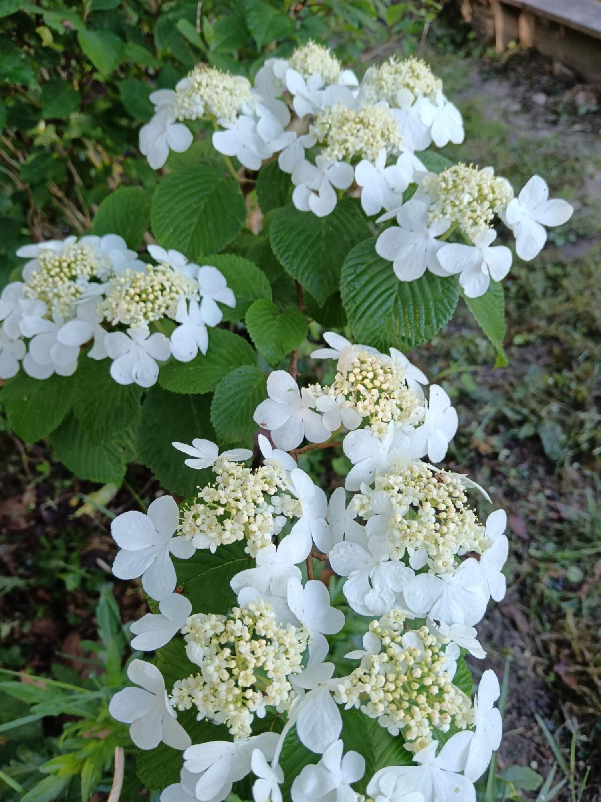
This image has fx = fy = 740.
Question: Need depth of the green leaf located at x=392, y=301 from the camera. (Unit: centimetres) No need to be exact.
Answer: 32 cm

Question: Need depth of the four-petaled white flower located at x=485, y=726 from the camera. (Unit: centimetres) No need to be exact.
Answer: 23 cm

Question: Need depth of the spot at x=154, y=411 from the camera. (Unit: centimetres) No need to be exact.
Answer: 35 cm

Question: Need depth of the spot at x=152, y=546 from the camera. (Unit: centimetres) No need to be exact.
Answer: 25 cm

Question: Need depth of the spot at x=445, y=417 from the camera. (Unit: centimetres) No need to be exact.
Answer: 30 cm

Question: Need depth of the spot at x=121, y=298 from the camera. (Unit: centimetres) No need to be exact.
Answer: 31 cm

